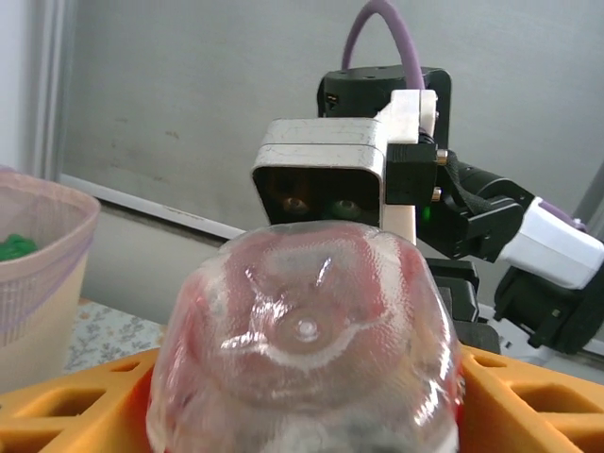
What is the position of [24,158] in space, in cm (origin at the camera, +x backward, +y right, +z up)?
(-73.6, -54.8, 13.7)

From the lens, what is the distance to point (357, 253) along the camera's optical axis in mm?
79

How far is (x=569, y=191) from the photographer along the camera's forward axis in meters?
0.700

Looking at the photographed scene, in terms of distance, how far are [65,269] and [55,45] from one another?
49.8 cm

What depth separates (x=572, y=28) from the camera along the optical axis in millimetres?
619

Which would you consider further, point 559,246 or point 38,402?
point 559,246

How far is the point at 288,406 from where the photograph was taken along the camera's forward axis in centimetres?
6.0

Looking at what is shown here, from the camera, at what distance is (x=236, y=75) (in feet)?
2.302

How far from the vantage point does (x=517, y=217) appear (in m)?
0.249

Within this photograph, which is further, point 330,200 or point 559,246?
point 559,246

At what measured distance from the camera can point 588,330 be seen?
0.377 metres

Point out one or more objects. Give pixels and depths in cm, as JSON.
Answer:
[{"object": "red-labelled bottle", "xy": [307, 349], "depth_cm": 6.5}, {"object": "bin", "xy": [38, 274], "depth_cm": 36.0}]

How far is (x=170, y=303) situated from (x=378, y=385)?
35.96 inches

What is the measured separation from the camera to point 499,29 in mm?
632

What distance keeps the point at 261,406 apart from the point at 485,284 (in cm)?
81.5

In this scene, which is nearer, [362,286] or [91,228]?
[362,286]

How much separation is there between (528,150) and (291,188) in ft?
2.358

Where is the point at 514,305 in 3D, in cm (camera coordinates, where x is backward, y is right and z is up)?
(-41.7, 24.5, -8.9)
